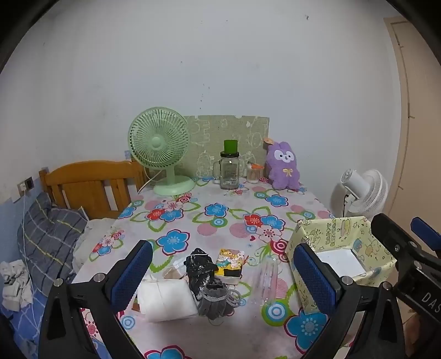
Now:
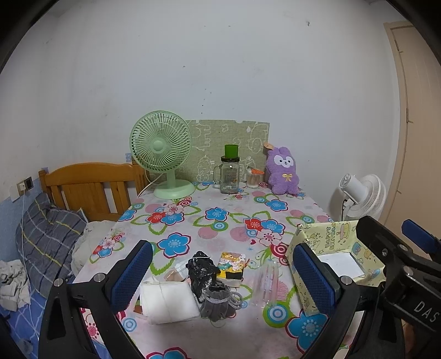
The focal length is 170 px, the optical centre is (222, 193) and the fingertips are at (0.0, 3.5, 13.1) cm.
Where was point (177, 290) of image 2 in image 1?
[175, 287]
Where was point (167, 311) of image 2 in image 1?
[164, 310]
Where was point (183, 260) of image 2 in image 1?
[182, 257]
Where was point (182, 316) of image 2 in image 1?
[180, 314]
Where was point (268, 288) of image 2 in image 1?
[267, 285]
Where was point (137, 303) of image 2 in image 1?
[135, 301]
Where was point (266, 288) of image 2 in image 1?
[264, 285]
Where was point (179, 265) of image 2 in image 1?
[177, 262]
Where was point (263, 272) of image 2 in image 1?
[262, 269]
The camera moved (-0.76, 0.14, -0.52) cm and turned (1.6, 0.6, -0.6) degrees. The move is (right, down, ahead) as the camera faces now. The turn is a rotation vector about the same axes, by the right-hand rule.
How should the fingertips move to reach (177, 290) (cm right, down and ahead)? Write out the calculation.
Match in image 1: (175, 287)
Lens distortion: too large to triangulate
Estimated depth ≈ 23.3 cm
Right of the camera ≈ -7.2 cm
Down from the camera ≈ 15.4 cm
From the fingertips = (right, down, depth) - fingertips = (-7.2, 15.4, 23.3) - (0.0, 3.5, 13.1) = (-7.2, 11.9, 10.2) cm
Between the fingers? no
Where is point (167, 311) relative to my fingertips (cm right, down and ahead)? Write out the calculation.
Match in image 1: (164, 310)
Lens distortion: too large to triangulate
Estimated depth ≈ 19.6 cm
Right of the camera ≈ -8.1 cm
Down from the camera ≈ 17.4 cm
From the fingertips = (right, down, depth) - fingertips = (-8.1, 17.4, 19.6) - (0.0, 3.5, 13.1) = (-8.1, 13.9, 6.5) cm
Between the fingers? no
